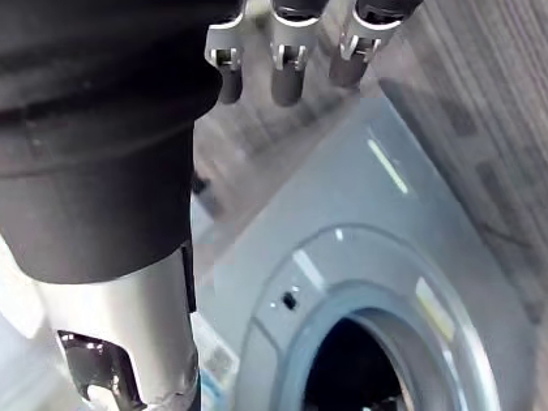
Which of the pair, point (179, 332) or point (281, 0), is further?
point (281, 0)

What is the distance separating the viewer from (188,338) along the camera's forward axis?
0.076 metres

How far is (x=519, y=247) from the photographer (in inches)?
29.27

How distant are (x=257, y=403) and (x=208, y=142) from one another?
688mm

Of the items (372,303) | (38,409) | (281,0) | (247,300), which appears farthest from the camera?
(372,303)

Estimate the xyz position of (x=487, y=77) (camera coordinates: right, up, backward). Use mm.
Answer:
(300, 182, -600)

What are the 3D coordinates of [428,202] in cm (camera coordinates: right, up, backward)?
(23.7, 0.5, -65.0)

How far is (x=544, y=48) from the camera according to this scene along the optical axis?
554 millimetres

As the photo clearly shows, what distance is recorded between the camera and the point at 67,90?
0.149 feet

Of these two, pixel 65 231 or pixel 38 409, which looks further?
pixel 38 409

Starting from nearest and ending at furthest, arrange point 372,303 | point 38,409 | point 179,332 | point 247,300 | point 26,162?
point 26,162, point 179,332, point 38,409, point 247,300, point 372,303

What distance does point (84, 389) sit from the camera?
7.1 cm

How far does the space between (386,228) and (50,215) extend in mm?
527

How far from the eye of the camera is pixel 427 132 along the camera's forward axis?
68.3 cm

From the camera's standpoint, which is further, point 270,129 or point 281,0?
point 270,129

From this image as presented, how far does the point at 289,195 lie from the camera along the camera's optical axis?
43.7 cm

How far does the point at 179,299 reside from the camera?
0.071 metres

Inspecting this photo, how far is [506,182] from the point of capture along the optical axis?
0.682m

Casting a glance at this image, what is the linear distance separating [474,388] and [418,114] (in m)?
0.408

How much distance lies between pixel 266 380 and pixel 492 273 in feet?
1.802

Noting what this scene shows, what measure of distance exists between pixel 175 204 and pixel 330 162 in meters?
0.456

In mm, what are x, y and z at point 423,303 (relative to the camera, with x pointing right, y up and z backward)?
(195, -129, -555)

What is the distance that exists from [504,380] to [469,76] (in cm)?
45.2
